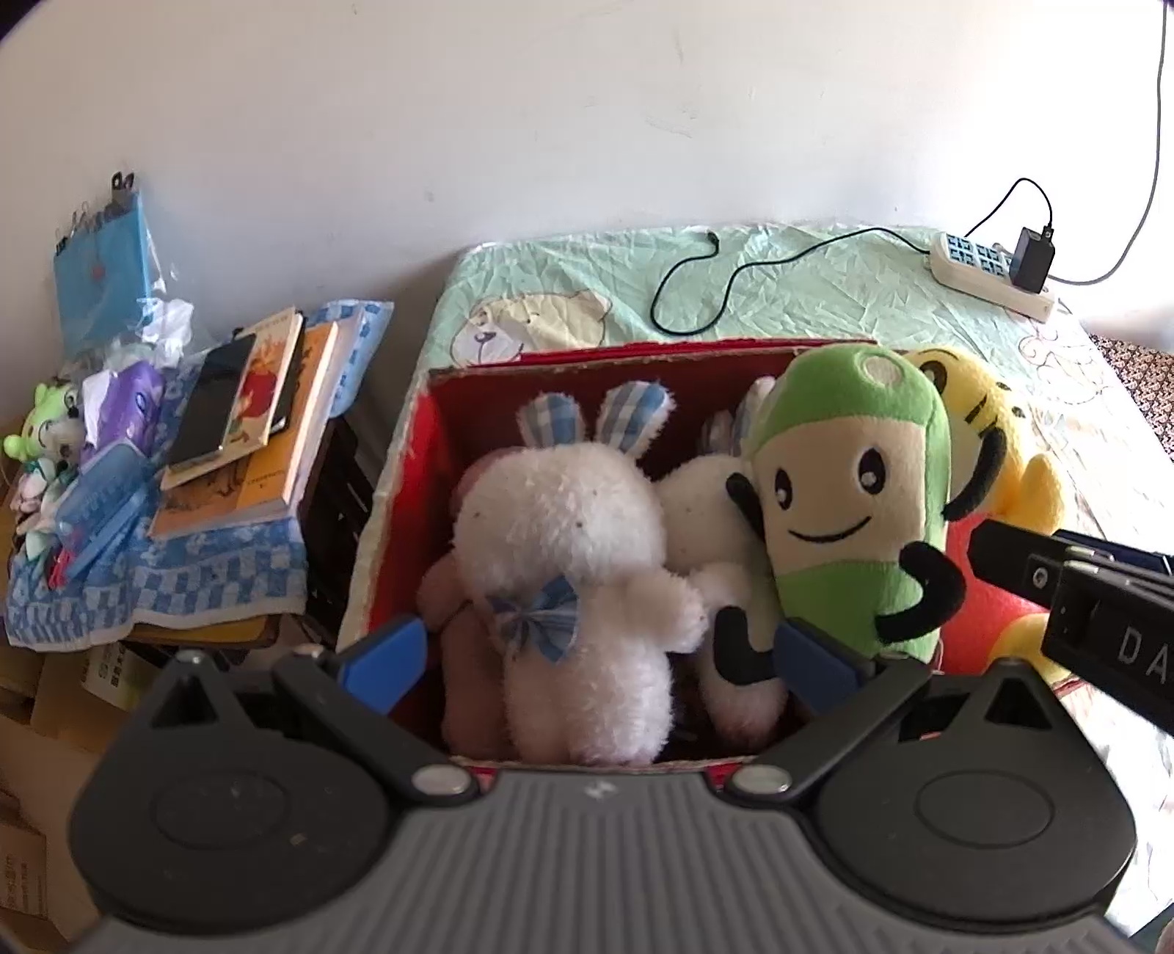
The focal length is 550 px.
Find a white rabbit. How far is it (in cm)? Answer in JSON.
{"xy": [560, 531], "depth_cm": 17.6}
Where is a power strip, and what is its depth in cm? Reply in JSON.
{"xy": [976, 269], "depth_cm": 50.0}
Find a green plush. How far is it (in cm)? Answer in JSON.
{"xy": [850, 439], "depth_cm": 16.9}
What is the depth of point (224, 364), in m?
0.473
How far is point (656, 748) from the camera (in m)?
0.166
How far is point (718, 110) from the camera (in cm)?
50.5
